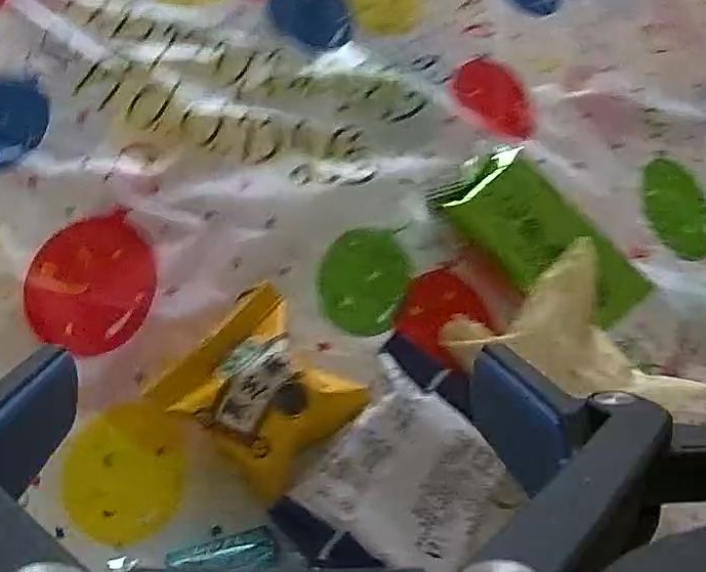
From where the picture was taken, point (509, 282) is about 29.7 cm away.
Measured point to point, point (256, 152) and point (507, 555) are 23.7 cm apart.
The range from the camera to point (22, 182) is 25.7 cm.
